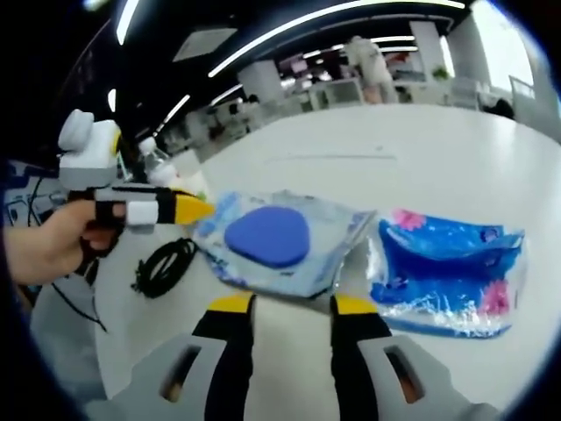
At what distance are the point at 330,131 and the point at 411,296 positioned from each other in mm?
479

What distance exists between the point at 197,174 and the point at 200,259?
128mm

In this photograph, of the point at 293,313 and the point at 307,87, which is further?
the point at 307,87

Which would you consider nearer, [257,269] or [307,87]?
[257,269]

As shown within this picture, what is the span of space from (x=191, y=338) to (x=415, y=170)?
0.296 meters

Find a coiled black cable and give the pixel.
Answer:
(162,263)

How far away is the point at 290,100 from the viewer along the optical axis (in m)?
3.085

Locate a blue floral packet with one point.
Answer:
(447, 272)

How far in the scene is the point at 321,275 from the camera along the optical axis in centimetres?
12.8

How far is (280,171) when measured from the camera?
0.352 meters

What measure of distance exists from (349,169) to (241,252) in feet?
0.654

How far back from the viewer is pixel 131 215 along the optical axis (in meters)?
0.120

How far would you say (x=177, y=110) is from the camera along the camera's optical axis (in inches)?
148.19

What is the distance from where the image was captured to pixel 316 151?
1.241 ft

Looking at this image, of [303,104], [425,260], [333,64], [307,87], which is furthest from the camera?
[303,104]

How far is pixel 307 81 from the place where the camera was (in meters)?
2.781

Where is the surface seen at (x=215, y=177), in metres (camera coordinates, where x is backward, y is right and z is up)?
(-0.485, -0.207, 0.102)

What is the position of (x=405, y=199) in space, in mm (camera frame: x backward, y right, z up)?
(-182, 132, 16)

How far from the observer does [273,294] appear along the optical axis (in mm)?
149
